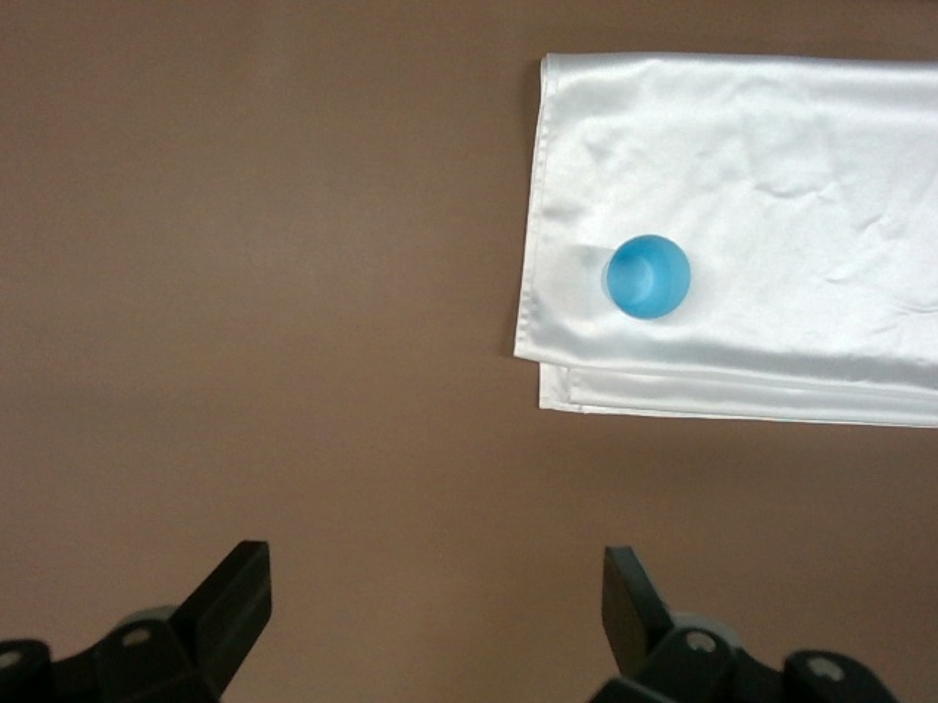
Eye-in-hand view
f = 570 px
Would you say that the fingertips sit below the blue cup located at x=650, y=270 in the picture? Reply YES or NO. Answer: YES
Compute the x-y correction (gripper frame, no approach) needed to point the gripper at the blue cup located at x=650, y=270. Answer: 0.172 m to the right; 0.111 m up
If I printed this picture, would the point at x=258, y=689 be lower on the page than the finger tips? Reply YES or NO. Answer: YES
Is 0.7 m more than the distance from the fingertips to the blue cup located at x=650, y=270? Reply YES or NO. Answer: YES
